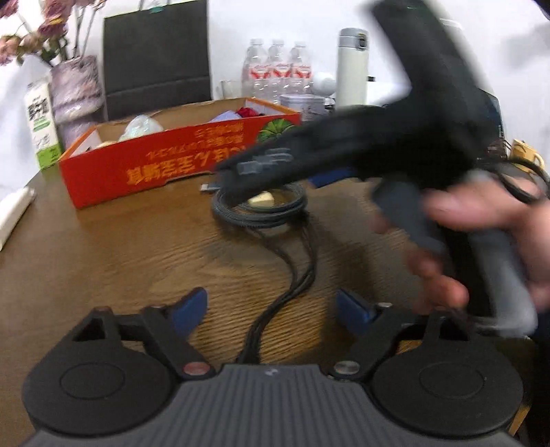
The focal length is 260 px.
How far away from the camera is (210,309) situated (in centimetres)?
16.2

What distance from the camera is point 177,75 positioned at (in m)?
0.48

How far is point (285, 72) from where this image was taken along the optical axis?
24.87 inches

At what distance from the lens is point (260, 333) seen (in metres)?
0.15

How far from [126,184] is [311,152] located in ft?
0.84

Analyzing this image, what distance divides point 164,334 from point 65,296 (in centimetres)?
16.2

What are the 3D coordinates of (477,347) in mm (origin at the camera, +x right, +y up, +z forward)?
(63, -36, 54)

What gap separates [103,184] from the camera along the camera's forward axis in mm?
262

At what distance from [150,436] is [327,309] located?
0.471ft

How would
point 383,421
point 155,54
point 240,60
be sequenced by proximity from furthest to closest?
point 240,60
point 155,54
point 383,421

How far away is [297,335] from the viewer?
5.82 inches

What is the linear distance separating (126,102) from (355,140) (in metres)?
0.58

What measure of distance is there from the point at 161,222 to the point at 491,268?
0.875 ft

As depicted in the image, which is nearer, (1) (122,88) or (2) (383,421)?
(2) (383,421)

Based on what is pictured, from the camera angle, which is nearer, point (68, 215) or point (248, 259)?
point (248, 259)

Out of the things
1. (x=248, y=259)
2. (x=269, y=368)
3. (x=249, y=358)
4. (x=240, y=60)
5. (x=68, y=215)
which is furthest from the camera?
(x=240, y=60)

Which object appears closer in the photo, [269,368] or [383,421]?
[383,421]

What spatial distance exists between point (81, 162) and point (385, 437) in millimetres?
336

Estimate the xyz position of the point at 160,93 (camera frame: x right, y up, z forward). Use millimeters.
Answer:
(-258, 315, 487)

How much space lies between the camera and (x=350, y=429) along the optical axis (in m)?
0.04

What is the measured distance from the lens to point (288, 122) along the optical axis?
1.074 ft

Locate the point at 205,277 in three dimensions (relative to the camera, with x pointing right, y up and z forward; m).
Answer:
(-0.051, -0.035, 0.185)

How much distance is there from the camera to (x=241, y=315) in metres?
0.16
